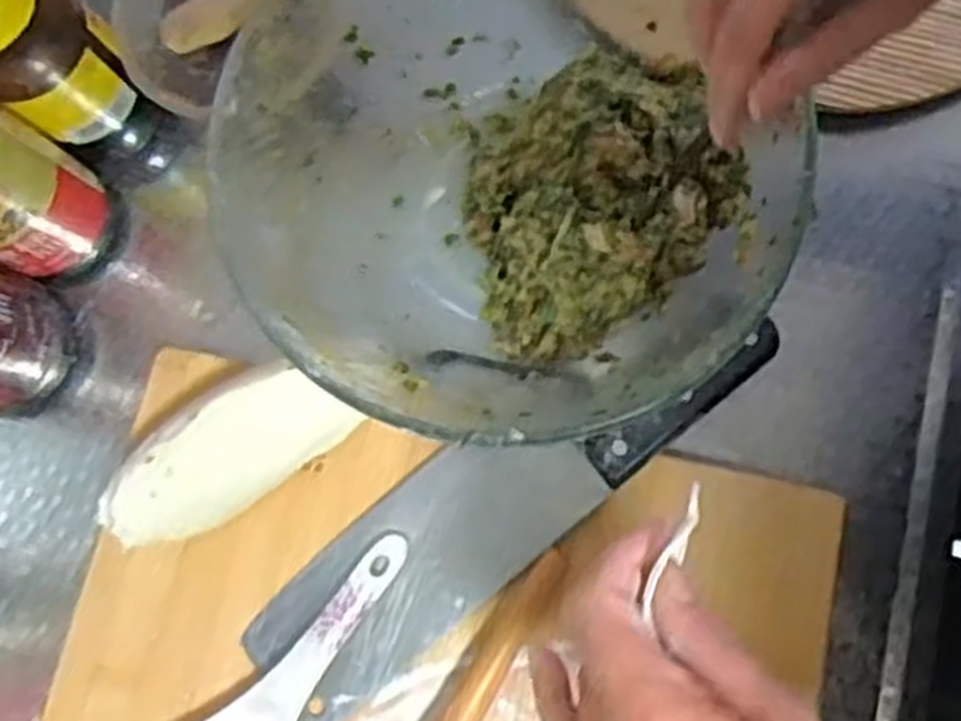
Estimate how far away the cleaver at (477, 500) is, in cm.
50.6
